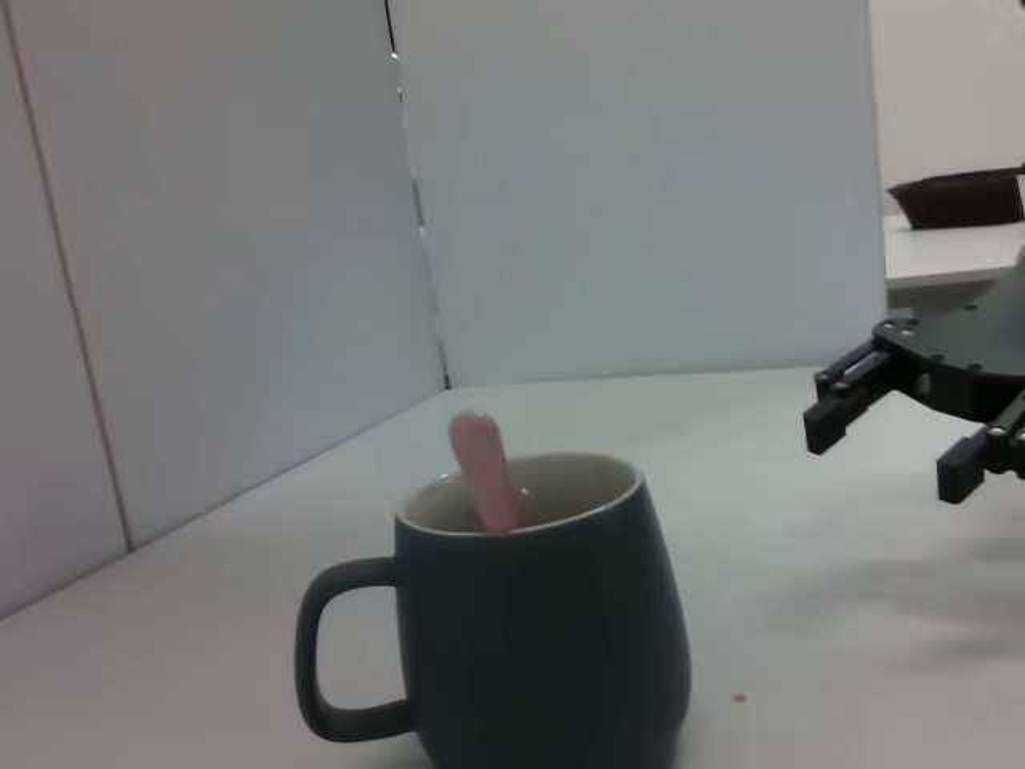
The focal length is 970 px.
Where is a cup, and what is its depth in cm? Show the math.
Location: (545, 643)
Opposite edges: (301, 611), (681, 611)
Size in the image = 681 - 301 = 380 px
Real size ≈ 11.6 cm
Depth = focal length × real size / size in the image = 970 × 11.6 / 380 = 29.6 cm
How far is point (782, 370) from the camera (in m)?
0.798
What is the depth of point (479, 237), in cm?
87.4
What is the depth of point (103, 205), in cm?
57.1
